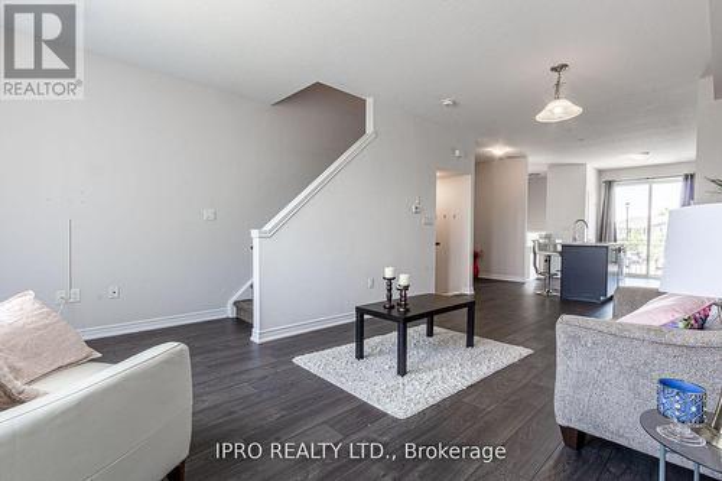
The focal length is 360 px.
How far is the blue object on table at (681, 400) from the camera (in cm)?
115.2
